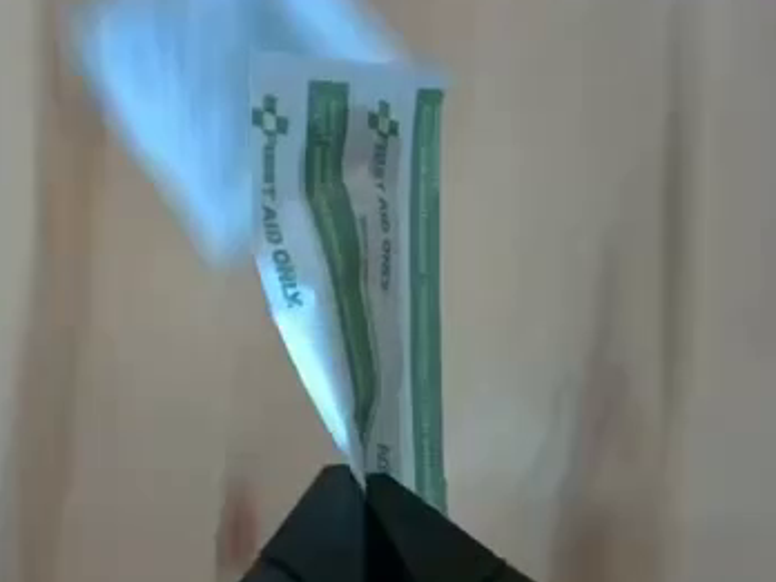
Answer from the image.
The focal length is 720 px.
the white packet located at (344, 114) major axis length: 55 millimeters
